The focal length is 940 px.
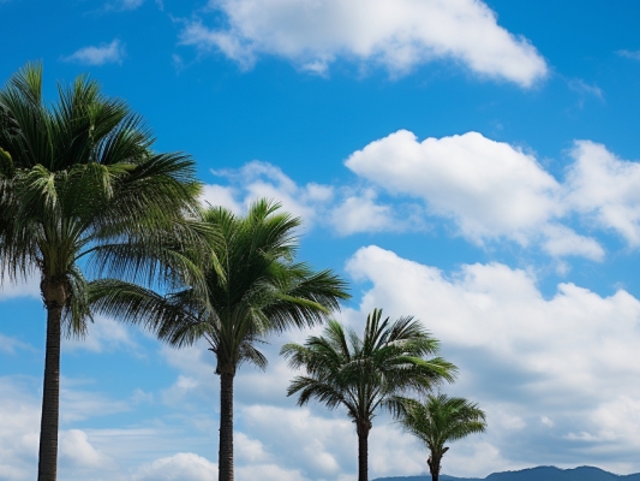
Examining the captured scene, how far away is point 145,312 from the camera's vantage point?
21.4 meters

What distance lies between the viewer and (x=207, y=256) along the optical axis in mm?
17616

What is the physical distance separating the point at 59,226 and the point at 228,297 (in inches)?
291

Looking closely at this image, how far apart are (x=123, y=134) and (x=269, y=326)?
24.9 feet

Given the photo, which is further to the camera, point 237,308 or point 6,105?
point 237,308

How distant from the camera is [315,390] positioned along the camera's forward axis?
30.2 metres

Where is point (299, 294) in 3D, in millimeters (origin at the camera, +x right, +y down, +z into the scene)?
(-501, 1311, 23092)

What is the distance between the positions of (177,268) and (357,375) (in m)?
13.6

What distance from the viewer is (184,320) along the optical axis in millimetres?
21955

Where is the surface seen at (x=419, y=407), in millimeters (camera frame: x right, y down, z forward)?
(3283, 5480, 31031)

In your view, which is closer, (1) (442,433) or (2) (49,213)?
(2) (49,213)

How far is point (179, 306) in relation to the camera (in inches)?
859

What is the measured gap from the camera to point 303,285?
2322cm

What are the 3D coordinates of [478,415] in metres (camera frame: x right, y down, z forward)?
(6.75, 7.44, 40.12)

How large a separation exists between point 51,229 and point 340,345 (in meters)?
16.2

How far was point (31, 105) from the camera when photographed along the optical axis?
16025 millimetres

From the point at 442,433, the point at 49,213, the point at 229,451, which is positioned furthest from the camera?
the point at 442,433

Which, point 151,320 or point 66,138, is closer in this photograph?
point 66,138

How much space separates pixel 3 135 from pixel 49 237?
2043 millimetres

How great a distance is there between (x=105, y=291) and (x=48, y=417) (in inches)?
188

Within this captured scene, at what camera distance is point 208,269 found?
20130 mm

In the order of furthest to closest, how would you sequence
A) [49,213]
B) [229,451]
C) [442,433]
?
[442,433], [229,451], [49,213]

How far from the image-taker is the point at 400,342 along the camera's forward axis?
96.9ft
